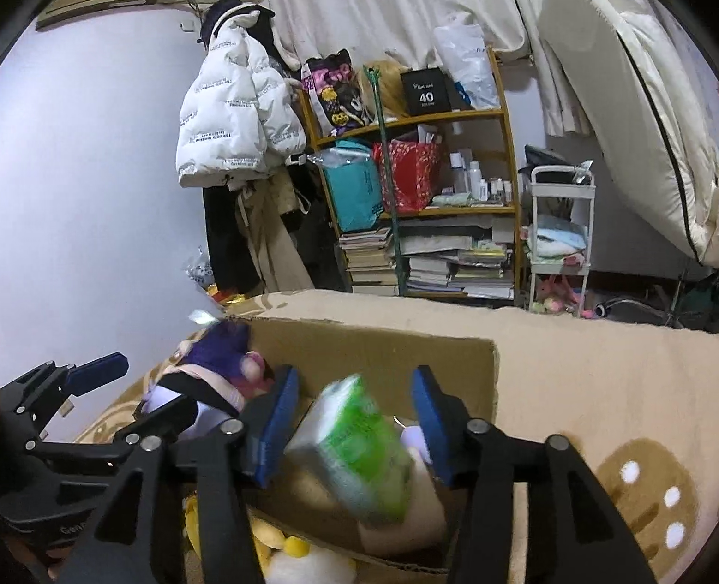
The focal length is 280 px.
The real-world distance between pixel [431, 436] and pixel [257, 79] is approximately 1.096 m.
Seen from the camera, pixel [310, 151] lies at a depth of 0.958 m.
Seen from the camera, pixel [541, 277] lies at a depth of 0.882 m.
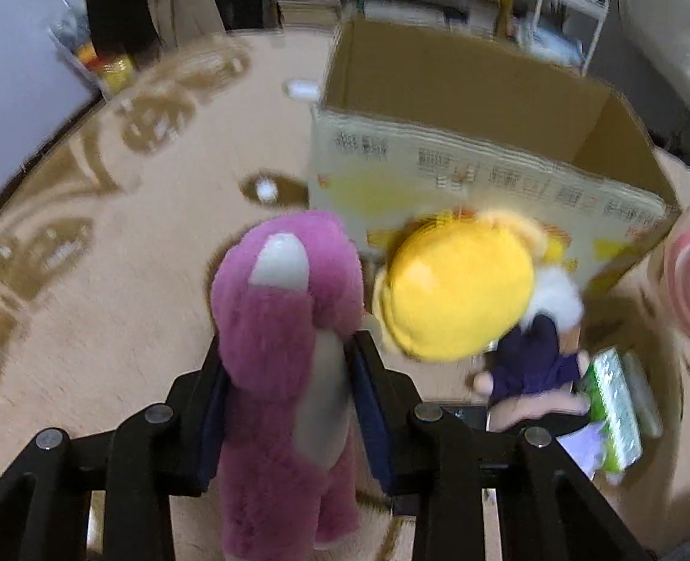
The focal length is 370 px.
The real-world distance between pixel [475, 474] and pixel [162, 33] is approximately 1.199 m.
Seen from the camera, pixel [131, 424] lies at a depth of 0.067 m.
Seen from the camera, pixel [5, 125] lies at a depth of 0.656 m.
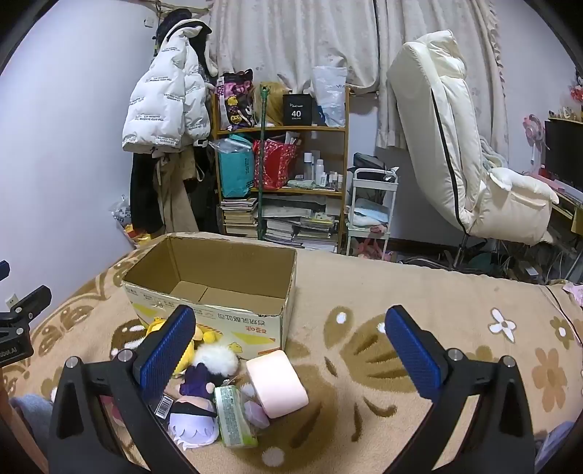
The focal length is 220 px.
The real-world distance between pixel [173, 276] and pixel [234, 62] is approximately 1.317 m.
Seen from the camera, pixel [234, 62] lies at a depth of 1.012 m.
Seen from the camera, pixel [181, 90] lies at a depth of 0.783 m.
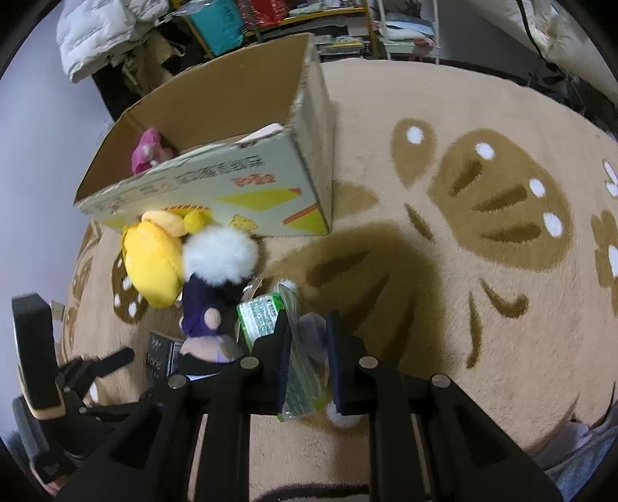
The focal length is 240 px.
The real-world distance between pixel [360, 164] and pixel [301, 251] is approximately 0.099 m.
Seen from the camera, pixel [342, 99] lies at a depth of 0.251 m.
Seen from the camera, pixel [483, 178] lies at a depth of 0.169 m.
